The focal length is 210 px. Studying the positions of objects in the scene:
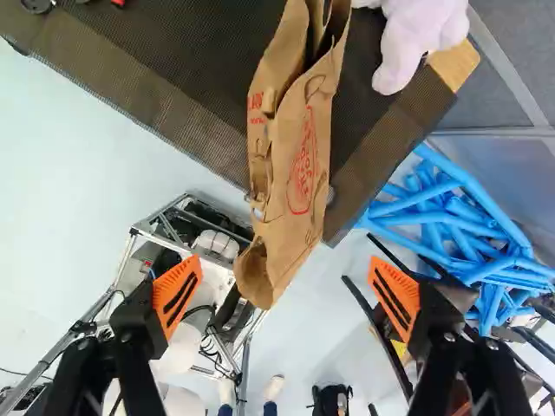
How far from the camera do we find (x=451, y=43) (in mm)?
353

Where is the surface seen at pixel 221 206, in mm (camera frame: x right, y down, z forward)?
(-376, -58, 1207)

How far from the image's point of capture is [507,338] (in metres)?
1.630

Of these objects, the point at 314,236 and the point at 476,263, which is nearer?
the point at 314,236

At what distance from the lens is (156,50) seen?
0.421 m

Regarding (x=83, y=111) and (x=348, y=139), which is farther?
(x=83, y=111)

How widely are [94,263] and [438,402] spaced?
173.4 centimetres

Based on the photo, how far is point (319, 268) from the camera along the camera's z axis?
4.588ft

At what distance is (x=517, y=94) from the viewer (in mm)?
535

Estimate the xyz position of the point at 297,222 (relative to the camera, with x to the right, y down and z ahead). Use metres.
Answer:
(0.020, 0.010, 0.353)

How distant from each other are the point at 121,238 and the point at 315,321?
141.5cm

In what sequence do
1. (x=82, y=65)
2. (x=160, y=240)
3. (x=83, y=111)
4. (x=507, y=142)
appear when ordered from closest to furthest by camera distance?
(x=82, y=65), (x=160, y=240), (x=507, y=142), (x=83, y=111)

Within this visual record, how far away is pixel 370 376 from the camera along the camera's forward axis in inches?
73.80

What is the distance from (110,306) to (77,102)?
3.279 ft

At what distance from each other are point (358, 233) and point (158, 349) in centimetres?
133.5

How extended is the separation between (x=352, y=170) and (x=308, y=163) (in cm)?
19.8

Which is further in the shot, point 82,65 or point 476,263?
point 476,263

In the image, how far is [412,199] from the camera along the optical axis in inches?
43.88

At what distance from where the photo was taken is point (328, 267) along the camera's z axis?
1402 mm

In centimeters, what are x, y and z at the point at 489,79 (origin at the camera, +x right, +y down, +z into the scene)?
(57.0, -38.6, 55.6)

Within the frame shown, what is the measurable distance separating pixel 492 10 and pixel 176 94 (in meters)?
0.698

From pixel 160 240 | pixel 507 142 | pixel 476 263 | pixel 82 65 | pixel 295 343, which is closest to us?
pixel 82 65

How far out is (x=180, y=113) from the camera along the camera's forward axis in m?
0.465
